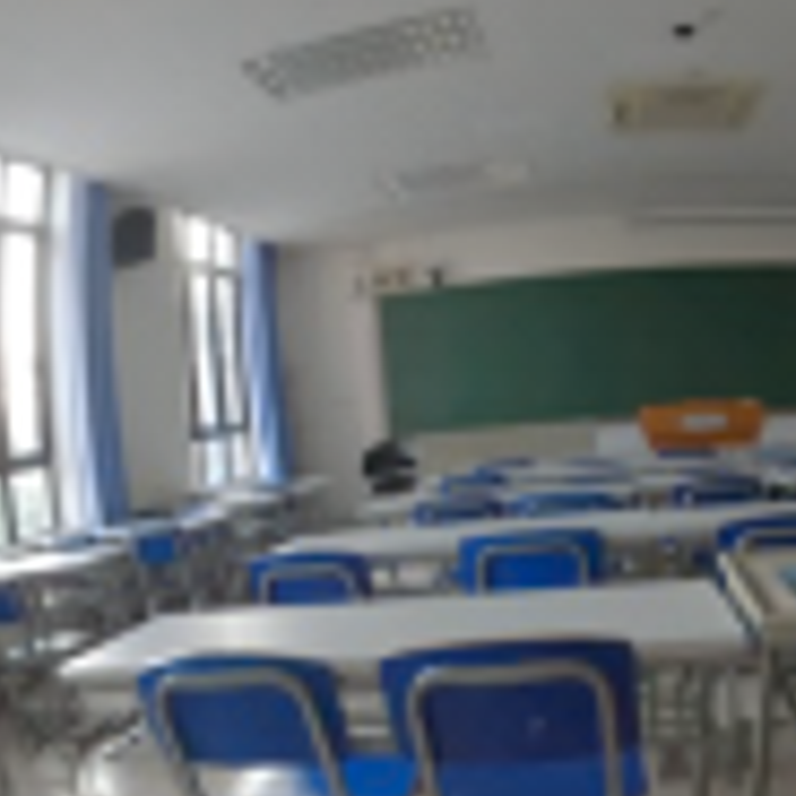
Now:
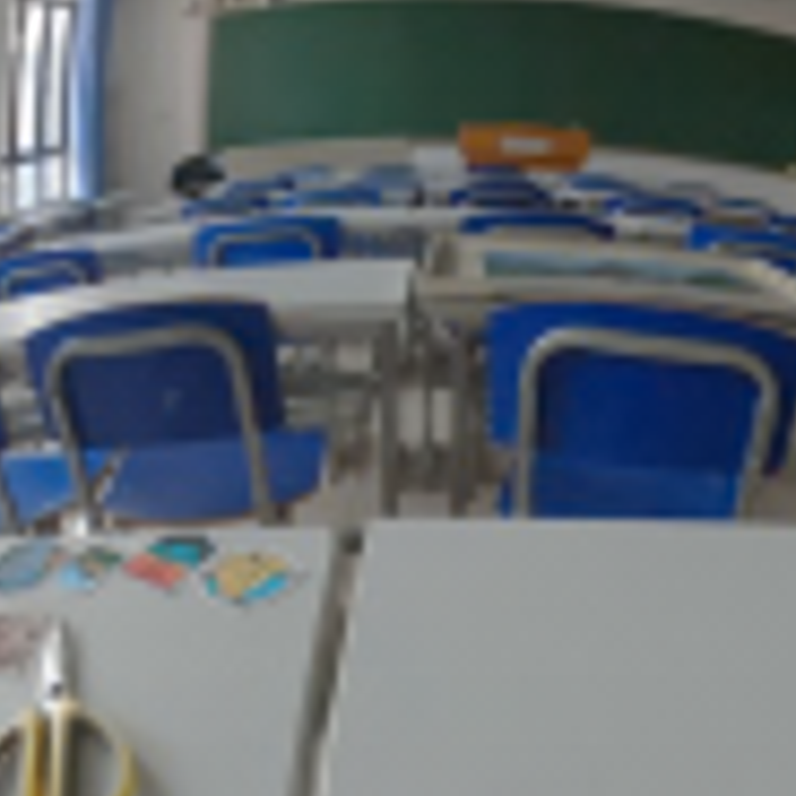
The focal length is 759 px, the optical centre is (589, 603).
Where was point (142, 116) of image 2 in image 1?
[322, 399]
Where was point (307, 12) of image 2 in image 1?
[470, 295]
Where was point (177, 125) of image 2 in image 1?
[359, 409]
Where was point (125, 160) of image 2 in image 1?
[311, 443]
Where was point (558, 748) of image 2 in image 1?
out of view
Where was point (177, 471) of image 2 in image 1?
[528, 784]
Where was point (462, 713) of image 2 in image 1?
out of view
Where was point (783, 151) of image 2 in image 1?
out of view
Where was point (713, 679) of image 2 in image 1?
out of view
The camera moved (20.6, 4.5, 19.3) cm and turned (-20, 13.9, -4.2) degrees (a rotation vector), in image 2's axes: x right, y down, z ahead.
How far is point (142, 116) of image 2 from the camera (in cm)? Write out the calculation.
Match in image 1: (322, 399)
Lens distortion: too large to triangulate
Estimated depth ≈ 470.7 cm
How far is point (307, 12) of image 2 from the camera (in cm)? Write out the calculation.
Match in image 1: (470, 295)
Lens distortion: too large to triangulate
Estimated depth ≈ 462.5 cm
